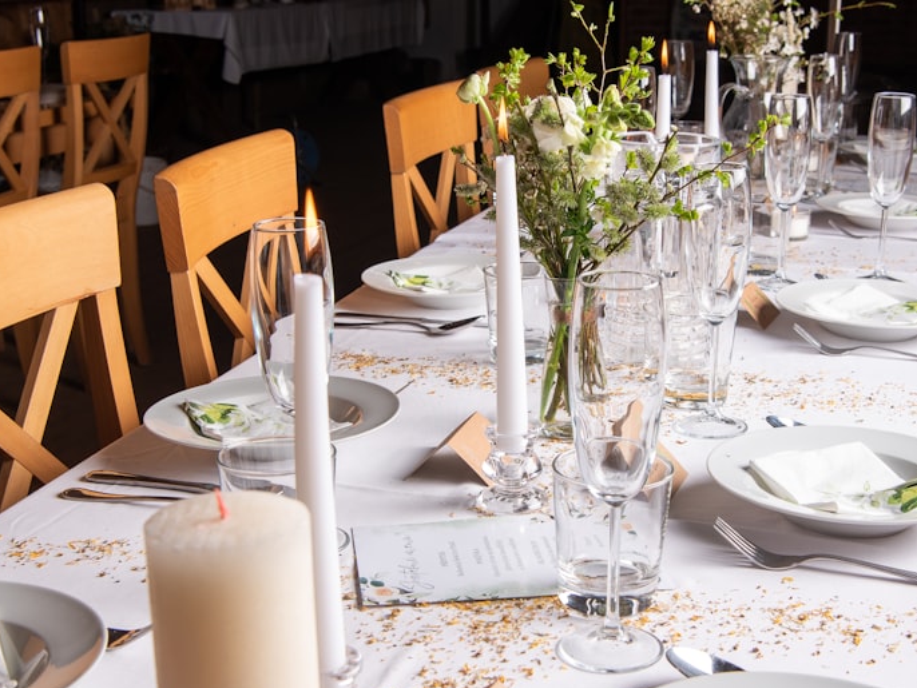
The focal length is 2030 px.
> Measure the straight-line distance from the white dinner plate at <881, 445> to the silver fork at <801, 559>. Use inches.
7.9 in
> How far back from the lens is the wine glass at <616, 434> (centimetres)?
124.3 cm
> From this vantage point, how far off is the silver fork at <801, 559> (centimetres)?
135.2 cm
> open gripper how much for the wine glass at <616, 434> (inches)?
2.0 in
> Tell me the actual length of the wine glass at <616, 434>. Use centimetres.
24.7 cm
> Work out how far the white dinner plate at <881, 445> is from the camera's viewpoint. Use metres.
1.520 m
